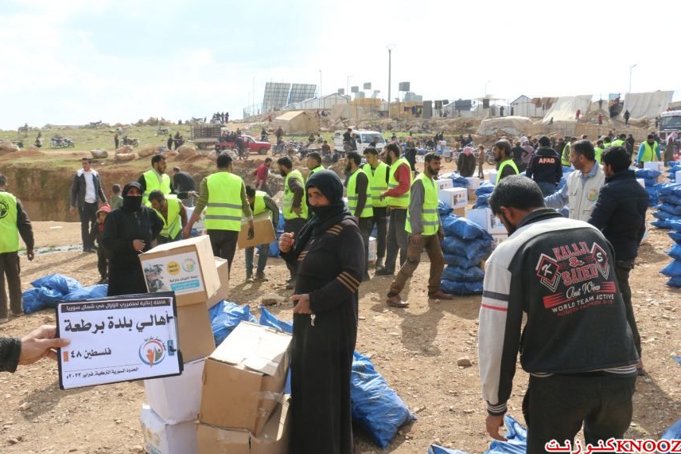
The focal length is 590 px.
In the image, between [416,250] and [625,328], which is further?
[416,250]

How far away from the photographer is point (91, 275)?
9349mm

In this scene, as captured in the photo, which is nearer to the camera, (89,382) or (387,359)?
(89,382)

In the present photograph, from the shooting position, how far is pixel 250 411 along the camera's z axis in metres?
3.14

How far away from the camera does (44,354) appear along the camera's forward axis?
262 centimetres

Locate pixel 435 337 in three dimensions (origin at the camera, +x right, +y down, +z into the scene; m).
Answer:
(0.95, 1.11, 5.90)

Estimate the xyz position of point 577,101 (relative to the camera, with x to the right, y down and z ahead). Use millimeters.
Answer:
(19299, -10181, 47960)

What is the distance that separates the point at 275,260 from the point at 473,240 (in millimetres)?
3803

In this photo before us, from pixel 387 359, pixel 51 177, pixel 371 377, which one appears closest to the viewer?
pixel 371 377

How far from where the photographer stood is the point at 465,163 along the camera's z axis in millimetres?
14607

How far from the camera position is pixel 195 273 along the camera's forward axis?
3984 mm

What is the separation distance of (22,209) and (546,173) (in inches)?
286

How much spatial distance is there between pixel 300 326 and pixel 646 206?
2941 millimetres

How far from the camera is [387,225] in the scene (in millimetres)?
9303

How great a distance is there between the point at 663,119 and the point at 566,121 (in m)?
17.0

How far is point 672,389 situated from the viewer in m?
4.56

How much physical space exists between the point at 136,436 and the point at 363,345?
235 centimetres

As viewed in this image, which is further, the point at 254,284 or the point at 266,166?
the point at 266,166

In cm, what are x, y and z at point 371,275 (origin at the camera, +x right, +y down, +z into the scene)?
(44, 70, 853)

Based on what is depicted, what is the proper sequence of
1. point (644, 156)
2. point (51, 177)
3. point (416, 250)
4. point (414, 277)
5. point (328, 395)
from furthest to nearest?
point (51, 177), point (644, 156), point (414, 277), point (416, 250), point (328, 395)

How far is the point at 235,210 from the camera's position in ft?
23.3

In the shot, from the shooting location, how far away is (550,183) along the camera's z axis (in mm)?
8941

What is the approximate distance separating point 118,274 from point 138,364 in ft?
9.08
